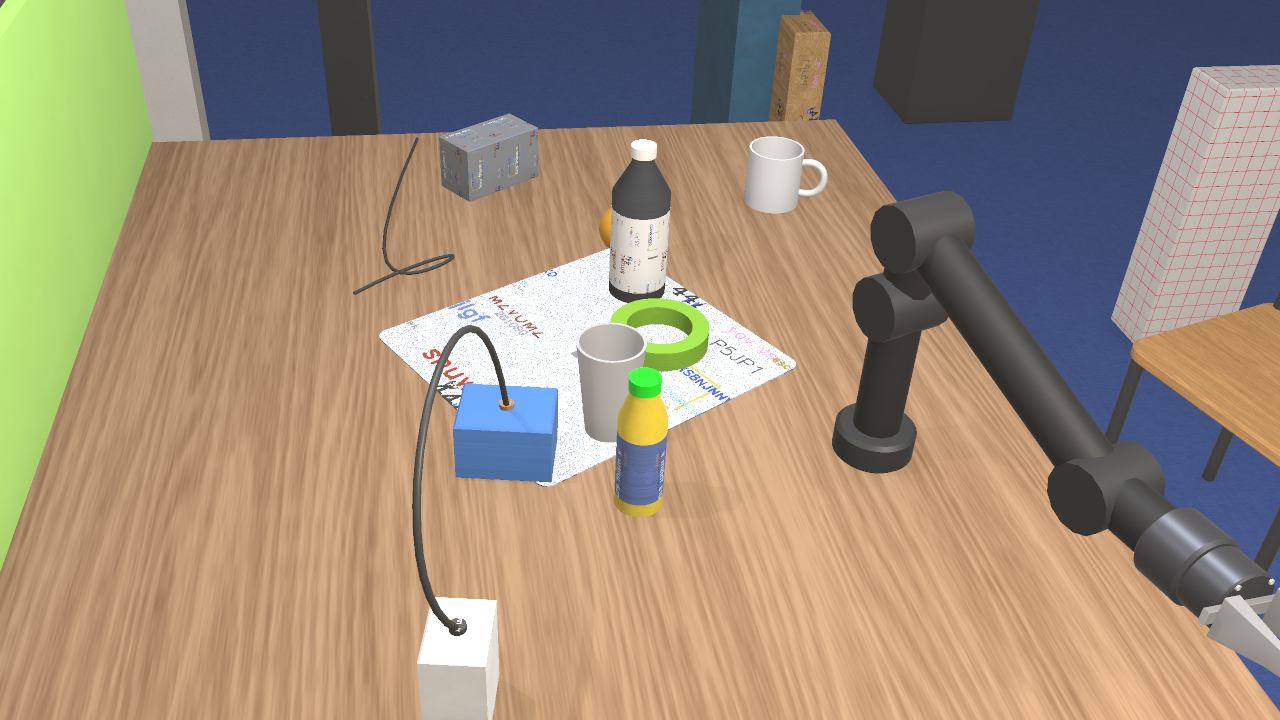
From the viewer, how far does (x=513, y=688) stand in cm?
96.0

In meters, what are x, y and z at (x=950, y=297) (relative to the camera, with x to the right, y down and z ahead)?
(0.272, -0.055, 1.039)

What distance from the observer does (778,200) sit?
5.369ft

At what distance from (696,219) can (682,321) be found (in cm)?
28.0

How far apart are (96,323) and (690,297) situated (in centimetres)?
69.2

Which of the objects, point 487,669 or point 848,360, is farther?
point 848,360

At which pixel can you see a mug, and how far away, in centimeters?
(778, 175), 161.4 centimeters

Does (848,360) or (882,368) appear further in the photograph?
(848,360)

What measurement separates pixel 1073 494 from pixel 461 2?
14.928ft

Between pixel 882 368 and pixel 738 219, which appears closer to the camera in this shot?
pixel 882 368

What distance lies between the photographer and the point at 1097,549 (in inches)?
44.27

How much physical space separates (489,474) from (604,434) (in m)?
0.128

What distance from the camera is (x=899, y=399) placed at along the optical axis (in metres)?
1.167

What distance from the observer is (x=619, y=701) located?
95.5cm

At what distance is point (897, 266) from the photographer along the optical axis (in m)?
1.064

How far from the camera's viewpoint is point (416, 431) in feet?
4.010

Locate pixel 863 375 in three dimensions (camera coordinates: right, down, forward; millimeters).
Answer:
(221, 15, 1172)

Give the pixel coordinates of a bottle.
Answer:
(639,228)

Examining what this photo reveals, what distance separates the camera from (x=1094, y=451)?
97.9 centimetres
